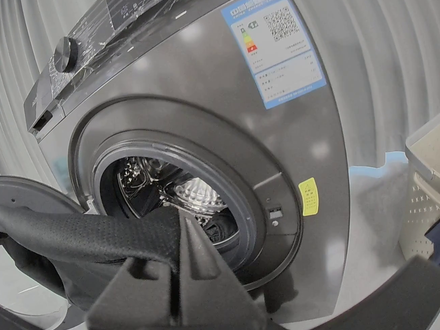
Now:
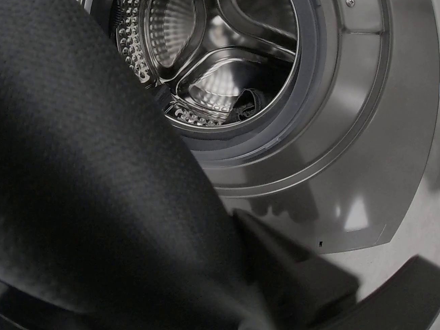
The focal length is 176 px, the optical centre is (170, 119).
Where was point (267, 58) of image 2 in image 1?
hidden
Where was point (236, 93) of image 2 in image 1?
[214, 195]
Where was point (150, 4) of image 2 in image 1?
hidden
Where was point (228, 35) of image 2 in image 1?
hidden
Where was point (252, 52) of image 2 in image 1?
hidden
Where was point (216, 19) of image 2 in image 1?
hidden
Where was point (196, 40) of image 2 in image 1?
hidden
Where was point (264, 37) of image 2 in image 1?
hidden
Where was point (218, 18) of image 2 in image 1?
hidden
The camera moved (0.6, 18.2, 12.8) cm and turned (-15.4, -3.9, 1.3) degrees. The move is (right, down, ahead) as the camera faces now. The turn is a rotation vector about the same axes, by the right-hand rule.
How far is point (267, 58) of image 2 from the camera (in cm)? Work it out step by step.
Match in image 1: hidden, so can't triangulate
Depth by eye ≈ 39.2 cm
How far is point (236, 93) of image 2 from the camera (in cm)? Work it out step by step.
Match in image 1: (214, 195)
Lens distortion: too large to triangulate
Depth by eye ≈ 50.0 cm
